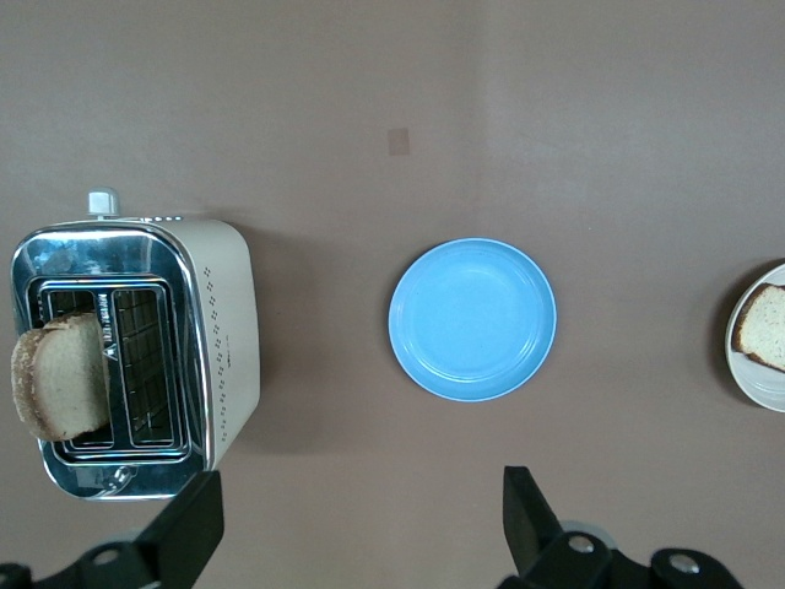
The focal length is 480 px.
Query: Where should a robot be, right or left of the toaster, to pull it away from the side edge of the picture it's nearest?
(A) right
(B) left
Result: A
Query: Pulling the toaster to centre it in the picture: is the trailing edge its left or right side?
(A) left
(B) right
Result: A
